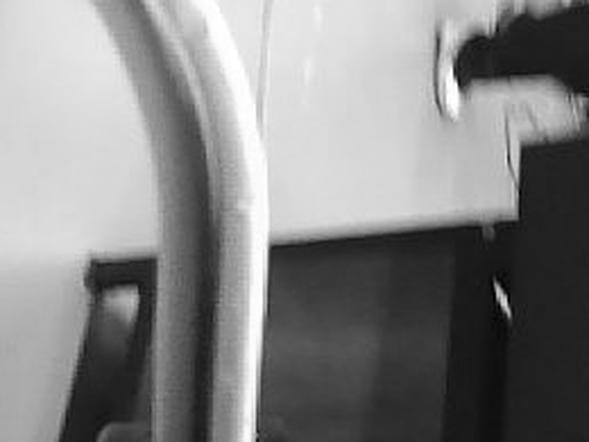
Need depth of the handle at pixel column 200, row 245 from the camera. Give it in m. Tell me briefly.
Its depth is about 0.1 m.

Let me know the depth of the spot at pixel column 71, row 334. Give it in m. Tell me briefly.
About 1.6 m.

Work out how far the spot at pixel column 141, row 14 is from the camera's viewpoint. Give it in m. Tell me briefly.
The camera is 0.1 m from the spot at pixel column 141, row 14.

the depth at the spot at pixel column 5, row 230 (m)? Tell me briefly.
The spot at pixel column 5, row 230 sits about 1.5 m away.

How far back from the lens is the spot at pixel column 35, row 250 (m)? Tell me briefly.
Maybe 1.5 m.

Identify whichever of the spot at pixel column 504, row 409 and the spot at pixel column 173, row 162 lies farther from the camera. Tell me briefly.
The spot at pixel column 504, row 409 is farther.

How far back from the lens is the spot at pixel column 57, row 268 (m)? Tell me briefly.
1.6 m from the camera.

